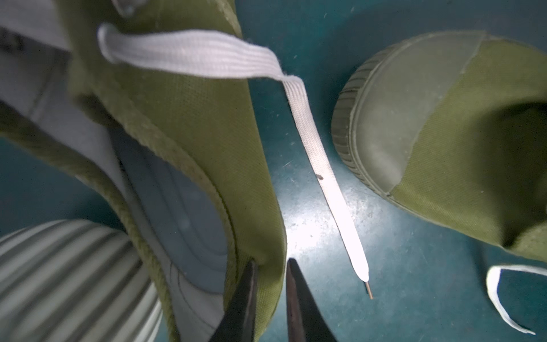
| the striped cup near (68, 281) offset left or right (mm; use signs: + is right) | -86 |
